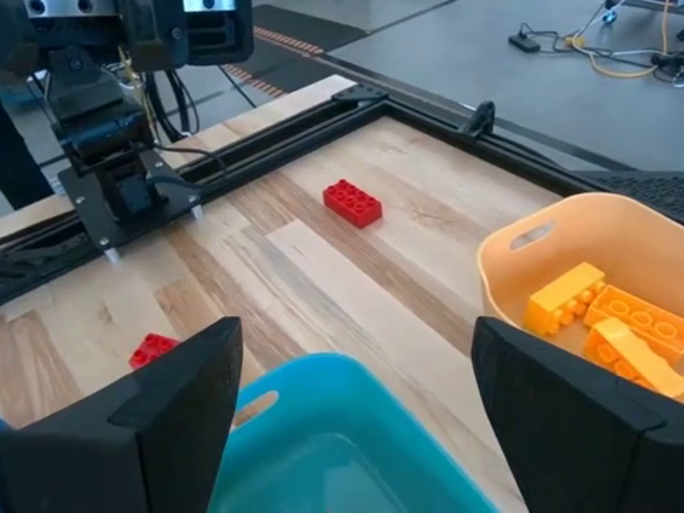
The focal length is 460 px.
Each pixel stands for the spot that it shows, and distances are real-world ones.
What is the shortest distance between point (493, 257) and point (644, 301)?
0.434 ft

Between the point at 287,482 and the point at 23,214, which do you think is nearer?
the point at 287,482

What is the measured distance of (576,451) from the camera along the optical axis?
72 millimetres

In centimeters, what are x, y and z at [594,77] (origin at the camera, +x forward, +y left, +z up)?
(247.7, -131.8, 93.6)

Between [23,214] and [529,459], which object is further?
[23,214]

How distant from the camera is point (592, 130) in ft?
6.991

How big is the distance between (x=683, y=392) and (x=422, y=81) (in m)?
2.583

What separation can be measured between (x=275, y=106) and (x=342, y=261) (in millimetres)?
352

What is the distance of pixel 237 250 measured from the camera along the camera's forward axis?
19.17 inches

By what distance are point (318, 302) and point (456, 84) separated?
8.016ft

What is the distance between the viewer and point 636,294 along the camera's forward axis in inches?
15.00

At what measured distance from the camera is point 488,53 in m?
2.829

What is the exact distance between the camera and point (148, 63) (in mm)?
214

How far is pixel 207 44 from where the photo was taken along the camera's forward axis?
25.8cm

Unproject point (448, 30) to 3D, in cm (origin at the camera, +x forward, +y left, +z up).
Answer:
(315.6, -71.2, 152.7)

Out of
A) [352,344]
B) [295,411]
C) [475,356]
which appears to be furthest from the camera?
[352,344]

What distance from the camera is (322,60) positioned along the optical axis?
3.001 meters

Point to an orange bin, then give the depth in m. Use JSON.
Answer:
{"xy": [626, 285], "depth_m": 0.387}
